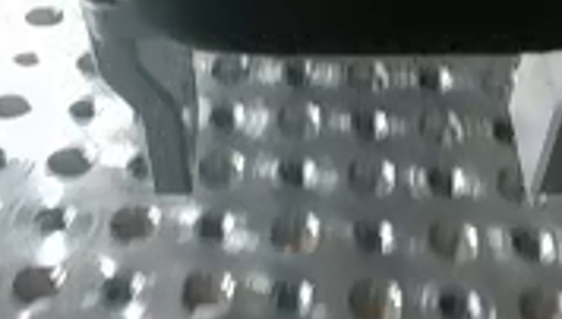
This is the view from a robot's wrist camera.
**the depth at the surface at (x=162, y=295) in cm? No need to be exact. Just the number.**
16

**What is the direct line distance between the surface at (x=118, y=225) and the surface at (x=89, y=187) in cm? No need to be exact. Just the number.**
1

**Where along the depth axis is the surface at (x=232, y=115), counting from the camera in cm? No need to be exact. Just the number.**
19

